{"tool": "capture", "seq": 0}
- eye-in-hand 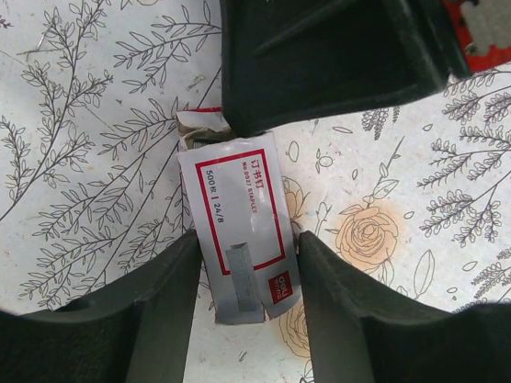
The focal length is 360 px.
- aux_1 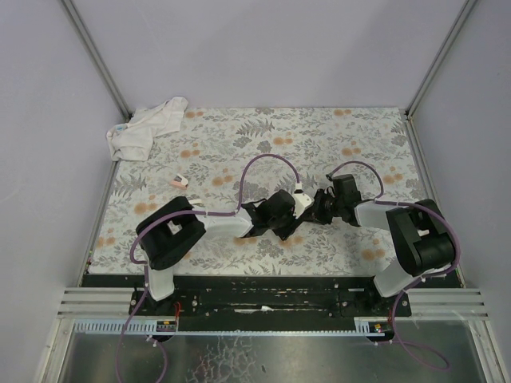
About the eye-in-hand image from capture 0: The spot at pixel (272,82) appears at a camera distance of 10.5 cm.
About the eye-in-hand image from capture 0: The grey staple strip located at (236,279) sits 13.2 cm from the camera.
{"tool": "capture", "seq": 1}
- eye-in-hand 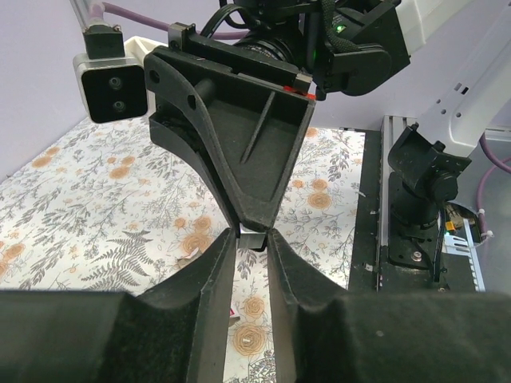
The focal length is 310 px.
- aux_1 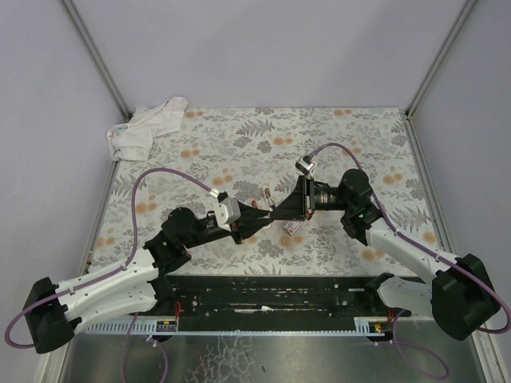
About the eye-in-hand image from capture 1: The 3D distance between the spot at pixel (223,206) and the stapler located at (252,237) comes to 2.8 cm.
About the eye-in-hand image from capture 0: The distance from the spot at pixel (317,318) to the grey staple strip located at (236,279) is 3.7 cm.
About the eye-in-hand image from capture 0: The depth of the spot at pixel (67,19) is 13.9 cm.
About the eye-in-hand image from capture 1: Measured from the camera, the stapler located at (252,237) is 13.9 cm away.
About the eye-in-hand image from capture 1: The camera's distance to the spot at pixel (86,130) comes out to 77.2 cm.
